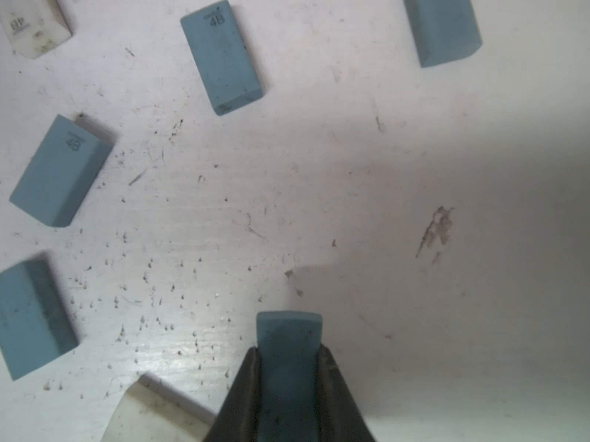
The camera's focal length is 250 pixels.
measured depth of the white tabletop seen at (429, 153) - 12.2 centimetres
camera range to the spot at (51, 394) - 11.5 centimetres
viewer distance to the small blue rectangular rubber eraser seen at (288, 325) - 8.9 centimetres
